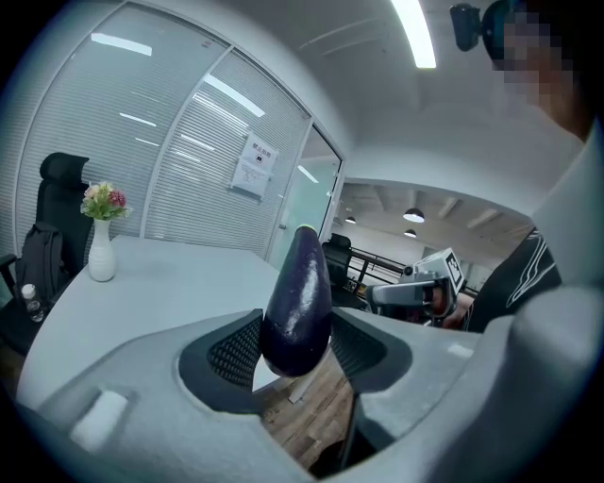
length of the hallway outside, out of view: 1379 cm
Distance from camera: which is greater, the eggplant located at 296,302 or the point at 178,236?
the point at 178,236

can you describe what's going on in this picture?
a gripper is holding a dark purple eggplant between its two black jaws, near a white table with a vase of flowers on it. behind that are glass partitions with blinds, and a black office chair with a bag on it sits to the left. a person on the right, with their face blurred out, is near another handheld device.

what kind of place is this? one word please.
office

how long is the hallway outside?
the hallway outside is 1379 cm long.

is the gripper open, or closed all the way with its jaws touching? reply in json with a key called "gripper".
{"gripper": "open"}

